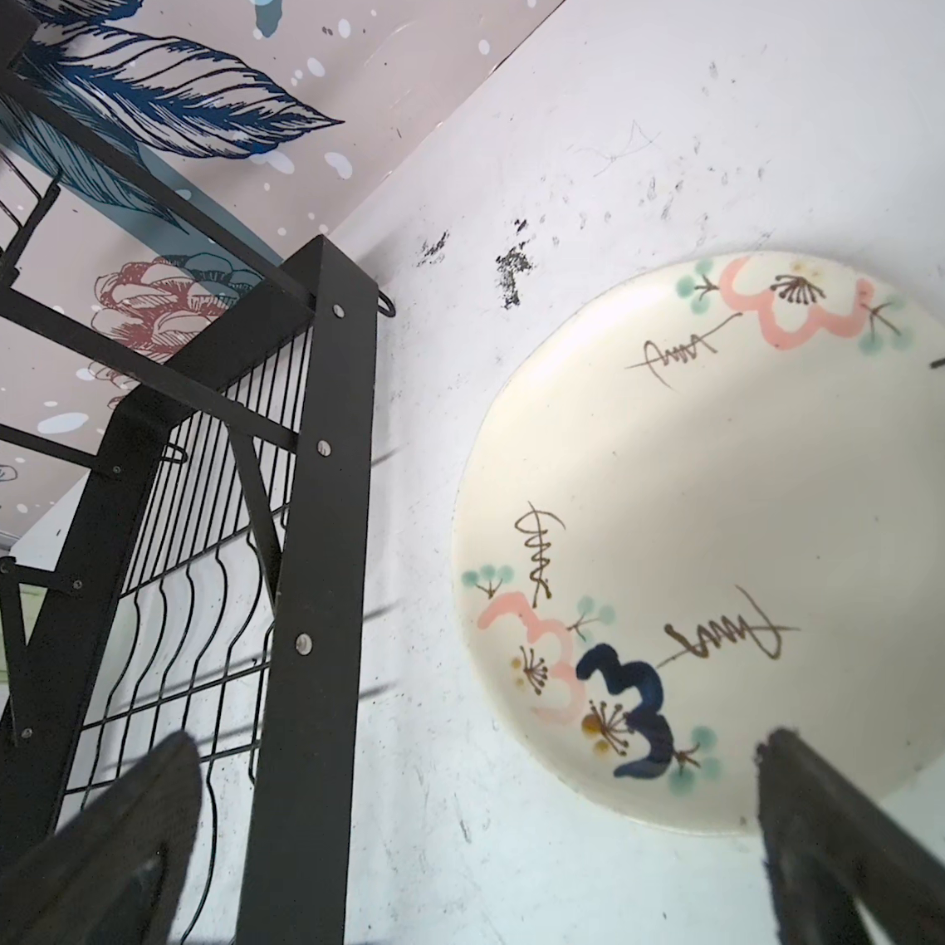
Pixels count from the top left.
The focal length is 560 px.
How much lateral travel brings the tool tip in line with the dish rack located at (213, 552)?
1: 184 mm right 2: 184 mm left
Answer: 2
What is the depth gap between the gripper fingertips and the dish rack located at (213, 552), along the approach direction only?
1: 258 mm 2: 184 mm
Answer: 1
Going 50 mm along the direction the fingers point: short of the cream plate located at (745, 524) still?
1: Yes 2: No
Answer: 1
Compute the lateral displacement of the cream plate located at (745, 524) from the center of the fingertips.
1: 95 mm left 2: 95 mm right
Answer: 2
